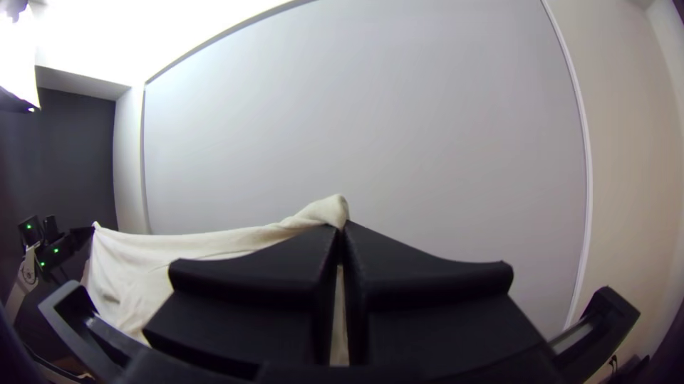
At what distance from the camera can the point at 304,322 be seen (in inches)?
1.38

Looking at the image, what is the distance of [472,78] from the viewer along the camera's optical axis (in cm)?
57.4

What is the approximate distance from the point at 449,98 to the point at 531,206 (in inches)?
15.70

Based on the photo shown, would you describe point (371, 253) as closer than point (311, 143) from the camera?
Yes

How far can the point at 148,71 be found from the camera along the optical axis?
0.934 m

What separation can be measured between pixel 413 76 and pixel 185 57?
3.148 ft

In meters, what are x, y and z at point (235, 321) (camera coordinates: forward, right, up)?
(0.033, -0.018, -0.027)

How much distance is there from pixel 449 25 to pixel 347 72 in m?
0.342

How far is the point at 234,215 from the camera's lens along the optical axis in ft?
2.652

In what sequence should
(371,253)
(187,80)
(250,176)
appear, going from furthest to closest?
(187,80), (250,176), (371,253)

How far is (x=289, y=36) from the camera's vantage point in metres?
0.719

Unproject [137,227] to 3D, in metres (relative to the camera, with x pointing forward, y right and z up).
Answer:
(1.002, -1.184, -0.371)

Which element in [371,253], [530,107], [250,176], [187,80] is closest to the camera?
[371,253]

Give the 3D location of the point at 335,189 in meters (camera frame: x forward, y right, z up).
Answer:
(0.697, -0.021, -0.076)

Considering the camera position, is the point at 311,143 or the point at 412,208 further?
the point at 311,143

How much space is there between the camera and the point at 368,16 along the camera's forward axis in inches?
25.45

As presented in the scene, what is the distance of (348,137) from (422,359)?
66.2 centimetres

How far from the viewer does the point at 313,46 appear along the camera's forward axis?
2.285 ft

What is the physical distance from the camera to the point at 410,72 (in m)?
0.623

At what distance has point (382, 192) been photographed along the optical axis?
66.1 centimetres

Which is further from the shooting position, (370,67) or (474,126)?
(370,67)

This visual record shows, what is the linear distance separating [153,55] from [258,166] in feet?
3.168

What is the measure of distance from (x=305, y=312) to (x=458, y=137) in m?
0.653
